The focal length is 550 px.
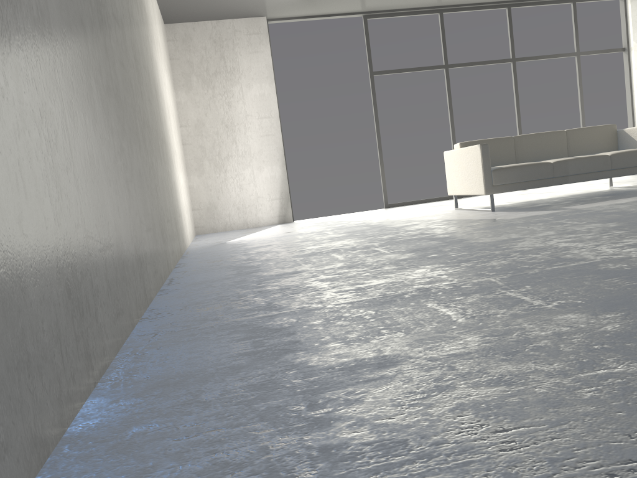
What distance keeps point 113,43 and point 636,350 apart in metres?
2.29

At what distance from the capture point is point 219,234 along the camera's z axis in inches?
251

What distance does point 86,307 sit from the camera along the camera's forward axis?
54.3 inches

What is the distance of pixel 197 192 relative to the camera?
6.65 meters

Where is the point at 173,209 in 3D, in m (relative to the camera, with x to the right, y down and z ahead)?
(-1.10, -0.23, 4.21)

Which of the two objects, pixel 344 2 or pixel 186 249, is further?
pixel 344 2

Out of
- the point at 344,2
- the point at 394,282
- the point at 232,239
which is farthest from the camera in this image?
the point at 344,2

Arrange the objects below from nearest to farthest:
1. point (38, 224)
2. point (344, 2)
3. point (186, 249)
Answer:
point (38, 224) → point (186, 249) → point (344, 2)

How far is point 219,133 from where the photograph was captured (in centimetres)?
665

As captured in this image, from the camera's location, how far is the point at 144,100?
130 inches

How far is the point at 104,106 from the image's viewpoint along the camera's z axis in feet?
6.54

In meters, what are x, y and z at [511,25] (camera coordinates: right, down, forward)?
(2.57, -2.84, 7.36)

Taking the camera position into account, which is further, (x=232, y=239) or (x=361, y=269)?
(x=232, y=239)

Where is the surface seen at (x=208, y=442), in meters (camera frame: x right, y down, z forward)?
(-0.19, 0.36, 0.97)

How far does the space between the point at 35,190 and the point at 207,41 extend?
592 cm

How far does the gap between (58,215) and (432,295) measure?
3.89 ft

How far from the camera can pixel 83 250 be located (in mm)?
1429

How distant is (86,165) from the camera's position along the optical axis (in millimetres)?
1588

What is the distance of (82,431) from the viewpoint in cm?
109

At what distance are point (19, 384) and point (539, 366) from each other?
97 centimetres

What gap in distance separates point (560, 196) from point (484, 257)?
351cm

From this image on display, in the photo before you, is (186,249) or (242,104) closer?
(186,249)

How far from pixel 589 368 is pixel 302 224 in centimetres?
514
